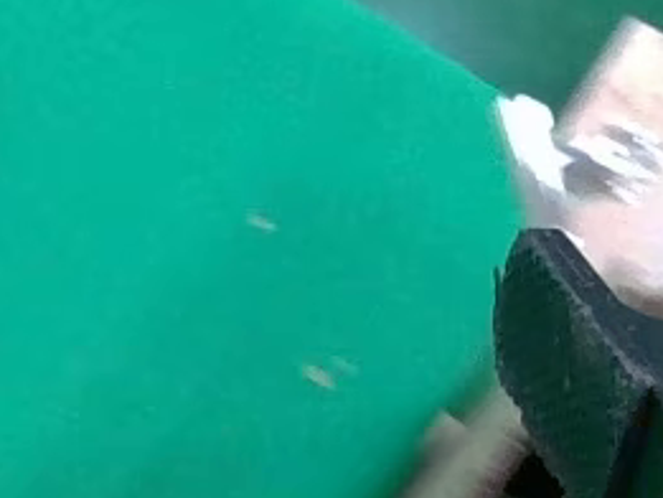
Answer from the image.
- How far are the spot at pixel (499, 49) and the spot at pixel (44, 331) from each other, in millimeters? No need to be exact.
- 270 millimeters
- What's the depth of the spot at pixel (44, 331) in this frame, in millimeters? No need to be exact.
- 540 millimeters
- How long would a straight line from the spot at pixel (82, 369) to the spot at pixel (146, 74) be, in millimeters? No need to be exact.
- 158 millimeters
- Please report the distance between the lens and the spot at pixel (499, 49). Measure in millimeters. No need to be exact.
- 587 millimeters
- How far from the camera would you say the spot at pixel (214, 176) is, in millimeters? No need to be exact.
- 563 millimeters
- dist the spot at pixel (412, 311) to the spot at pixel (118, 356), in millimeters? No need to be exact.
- 143 millimeters
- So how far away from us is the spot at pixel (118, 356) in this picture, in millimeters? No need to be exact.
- 539 millimeters
